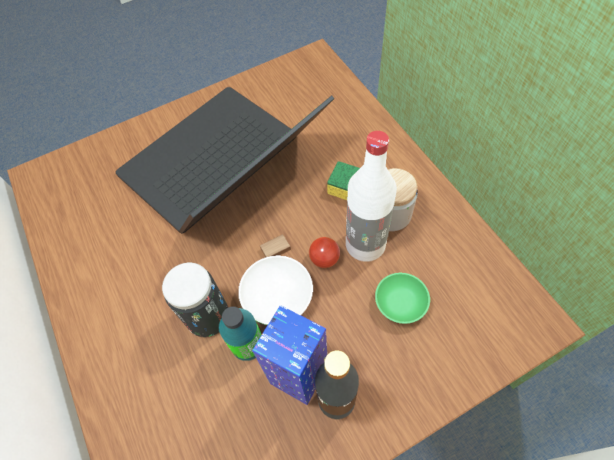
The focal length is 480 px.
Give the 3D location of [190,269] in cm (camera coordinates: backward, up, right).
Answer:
(-73.7, -6.1, -17.9)

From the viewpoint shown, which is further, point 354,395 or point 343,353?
point 354,395

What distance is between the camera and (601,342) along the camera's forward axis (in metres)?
1.671

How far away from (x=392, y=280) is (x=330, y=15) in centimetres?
217.9

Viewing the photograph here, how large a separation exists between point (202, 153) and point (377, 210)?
0.460 m

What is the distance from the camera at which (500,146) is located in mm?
1094

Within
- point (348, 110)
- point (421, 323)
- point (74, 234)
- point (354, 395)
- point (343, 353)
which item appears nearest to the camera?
point (343, 353)

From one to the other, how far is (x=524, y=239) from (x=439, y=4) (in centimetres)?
58.8

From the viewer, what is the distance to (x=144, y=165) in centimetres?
101.8

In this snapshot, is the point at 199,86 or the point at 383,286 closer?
the point at 383,286

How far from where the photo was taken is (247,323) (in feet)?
2.368

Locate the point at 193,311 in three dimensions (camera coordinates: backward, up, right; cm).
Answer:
(-72.3, -12.4, -17.2)

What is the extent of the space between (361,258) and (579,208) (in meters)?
0.465

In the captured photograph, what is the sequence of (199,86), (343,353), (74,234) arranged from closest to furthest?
1. (343,353)
2. (74,234)
3. (199,86)

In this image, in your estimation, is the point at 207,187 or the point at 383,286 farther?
the point at 207,187

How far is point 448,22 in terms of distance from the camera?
3.477 ft

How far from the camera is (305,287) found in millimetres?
853

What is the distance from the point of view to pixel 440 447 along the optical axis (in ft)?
5.026

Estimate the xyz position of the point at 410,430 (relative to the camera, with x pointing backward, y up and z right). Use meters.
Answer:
(-0.743, -0.312, 0.162)

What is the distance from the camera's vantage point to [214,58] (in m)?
2.500

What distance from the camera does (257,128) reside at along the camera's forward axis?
3.450 feet

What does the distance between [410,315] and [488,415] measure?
969mm

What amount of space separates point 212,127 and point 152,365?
52.3cm
